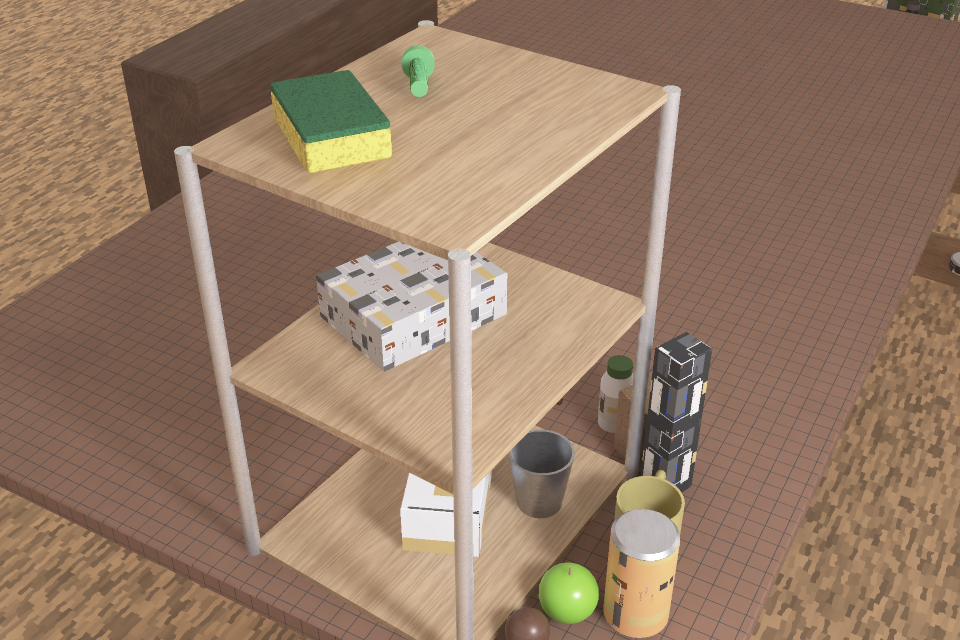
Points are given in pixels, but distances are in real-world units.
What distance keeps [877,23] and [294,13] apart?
124.1cm

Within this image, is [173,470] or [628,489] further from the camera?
[173,470]

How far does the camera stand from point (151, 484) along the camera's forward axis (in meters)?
1.30

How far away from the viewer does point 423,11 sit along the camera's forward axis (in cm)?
272.8

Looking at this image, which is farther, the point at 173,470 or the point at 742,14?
the point at 742,14

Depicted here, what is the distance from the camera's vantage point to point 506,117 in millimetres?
983

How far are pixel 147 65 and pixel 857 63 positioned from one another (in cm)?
138.9

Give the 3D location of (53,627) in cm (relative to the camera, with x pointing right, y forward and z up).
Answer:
(-78.9, 208.8, -56.9)

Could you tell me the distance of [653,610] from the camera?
1099mm

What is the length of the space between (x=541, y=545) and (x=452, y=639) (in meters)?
0.15

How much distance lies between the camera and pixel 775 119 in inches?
80.81

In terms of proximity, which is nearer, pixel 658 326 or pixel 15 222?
pixel 658 326

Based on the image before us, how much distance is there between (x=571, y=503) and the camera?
126.4cm

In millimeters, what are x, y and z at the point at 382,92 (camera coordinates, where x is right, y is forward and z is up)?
(-88, 1024, 206)

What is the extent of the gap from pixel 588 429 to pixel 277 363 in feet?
1.47

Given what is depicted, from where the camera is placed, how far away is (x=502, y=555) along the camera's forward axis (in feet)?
3.95

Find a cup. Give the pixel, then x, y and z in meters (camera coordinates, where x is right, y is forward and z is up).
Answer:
(541,458), at (0.069, 1.265, -0.155)

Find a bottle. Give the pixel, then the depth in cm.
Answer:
(611, 390), 133.5 cm

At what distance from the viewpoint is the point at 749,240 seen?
67.81 inches
